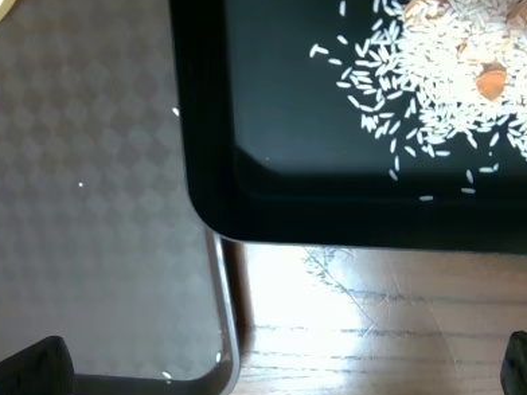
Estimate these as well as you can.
<question>Are my finger tips less than 2.5 inches off from the black tray at pixel 289,182? True or false?</question>
<answer>False</answer>
